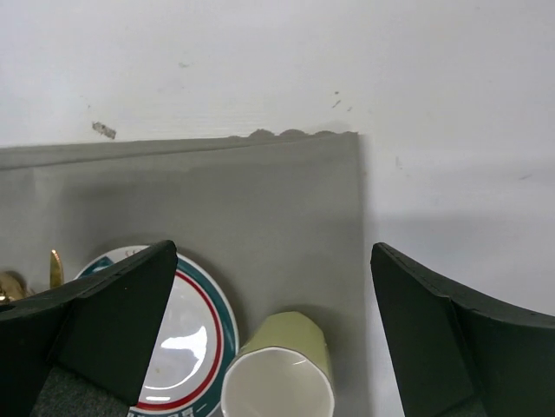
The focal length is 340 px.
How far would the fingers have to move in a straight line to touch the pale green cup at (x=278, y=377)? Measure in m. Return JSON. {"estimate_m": 0.148}
